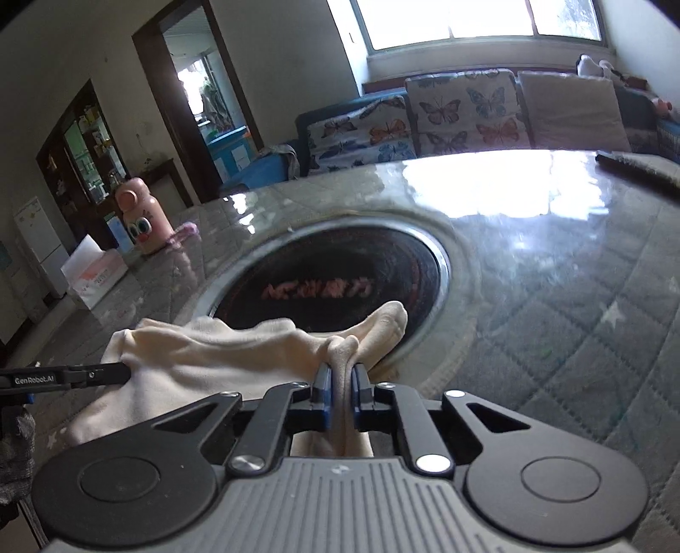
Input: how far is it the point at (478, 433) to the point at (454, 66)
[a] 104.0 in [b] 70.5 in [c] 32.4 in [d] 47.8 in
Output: [a]
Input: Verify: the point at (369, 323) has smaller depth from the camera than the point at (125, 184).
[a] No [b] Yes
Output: [b]
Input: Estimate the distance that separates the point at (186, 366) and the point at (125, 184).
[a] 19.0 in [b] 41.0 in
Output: [a]
